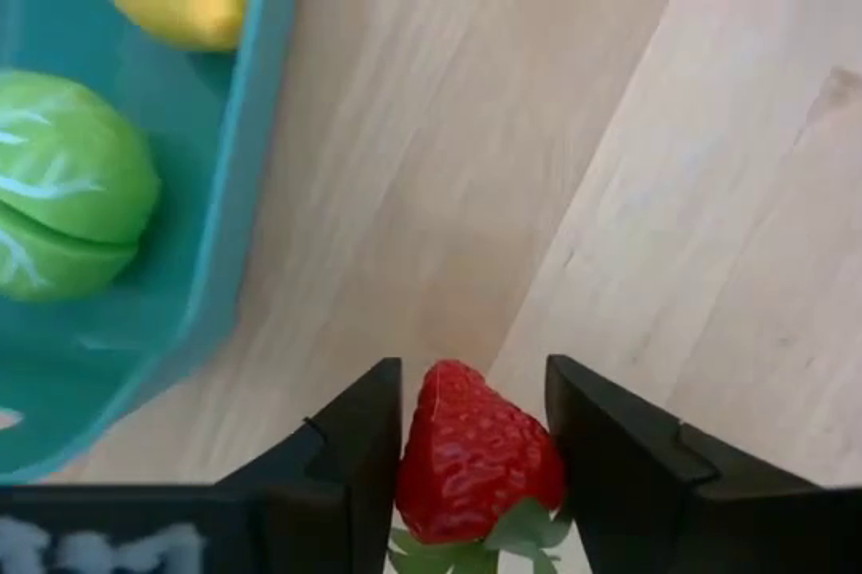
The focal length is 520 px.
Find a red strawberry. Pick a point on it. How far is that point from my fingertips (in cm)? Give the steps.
Where the fingertips would meet: pixel (474, 378), depth ≈ 10.9 cm
Red strawberry: pixel (482, 463), depth ≈ 8.4 cm
Ahead = object depth - fingertip depth = 8.4 - 10.9 = -2.5 cm
Right of the fingertips ≈ -0.1 cm
Down from the fingertips ≈ 1.0 cm
Distance = √(ahead² + right² + down²) = √((-2.5)² + (-0.1)² + 1.0²) = 2.7 cm
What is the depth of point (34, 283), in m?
0.115
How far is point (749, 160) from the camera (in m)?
0.138
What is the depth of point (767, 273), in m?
0.138
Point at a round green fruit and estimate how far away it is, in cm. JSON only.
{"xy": [35, 182], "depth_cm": 10.7}
